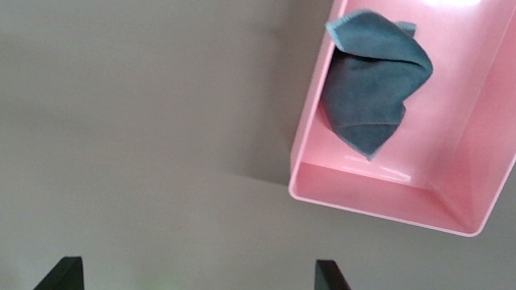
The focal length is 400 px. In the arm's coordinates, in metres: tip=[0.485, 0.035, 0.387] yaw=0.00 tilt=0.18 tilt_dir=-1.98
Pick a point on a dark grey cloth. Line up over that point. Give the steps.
Dark grey cloth: at (379, 66)
Going straight down, the gripper lands at: (238, 87)
Gap right in the image ≈ 0.163 m
Gap up in the image ≈ 0.039 m
Image right, in the arm's axes = (cos(yaw), sin(yaw)) = (cos(0.00), sin(0.00)) = (1.000, 0.000)
Image up, in the arm's axes = (-sin(yaw), cos(yaw)) = (0.000, 1.000)
Move = gap right × image right + gap up × image up = 0.163 × (1.000, 0.000) + 0.039 × (0.000, 1.000) = (0.163, 0.039) m
Target = tip + move = (0.485, 0.035) + (0.163, 0.039) = (0.648, 0.074) m
Distance to move = √(0.163² + 0.039²) = 0.168 m
Lined up before moving (within 0.02 m)? 0.168 ≥ 0.02, so no
